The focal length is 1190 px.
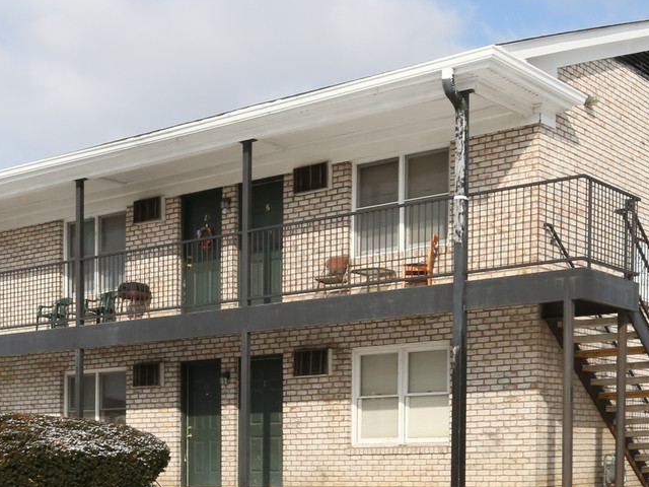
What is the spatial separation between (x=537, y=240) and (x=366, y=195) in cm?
314

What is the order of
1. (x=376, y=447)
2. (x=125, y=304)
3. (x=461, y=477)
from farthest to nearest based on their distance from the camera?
(x=125, y=304) > (x=376, y=447) > (x=461, y=477)

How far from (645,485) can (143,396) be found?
8259mm

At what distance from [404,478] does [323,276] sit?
3119mm

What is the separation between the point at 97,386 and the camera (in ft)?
69.0

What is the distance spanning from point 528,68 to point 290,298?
5403mm

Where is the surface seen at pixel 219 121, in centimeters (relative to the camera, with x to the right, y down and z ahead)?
(-148, -172, 1682)

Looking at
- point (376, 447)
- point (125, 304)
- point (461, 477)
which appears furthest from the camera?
point (125, 304)

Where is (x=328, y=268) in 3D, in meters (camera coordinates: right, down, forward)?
(0.05, 0.36, 17.24)

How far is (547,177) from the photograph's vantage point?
1574 centimetres

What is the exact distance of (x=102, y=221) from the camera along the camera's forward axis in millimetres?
21558

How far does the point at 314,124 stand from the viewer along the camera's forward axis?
16.2 meters

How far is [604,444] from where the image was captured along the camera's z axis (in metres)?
16.7

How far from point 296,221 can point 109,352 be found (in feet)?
18.3

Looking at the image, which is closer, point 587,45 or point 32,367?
point 587,45

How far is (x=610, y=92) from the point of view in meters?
17.9

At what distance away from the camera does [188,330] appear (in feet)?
57.6

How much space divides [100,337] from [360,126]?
5475 millimetres

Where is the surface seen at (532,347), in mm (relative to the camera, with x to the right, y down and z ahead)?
(2686, 1341, 15444)

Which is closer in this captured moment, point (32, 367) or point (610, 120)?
point (610, 120)

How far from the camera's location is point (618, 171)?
1780 cm

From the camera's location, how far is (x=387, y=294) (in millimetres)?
15347
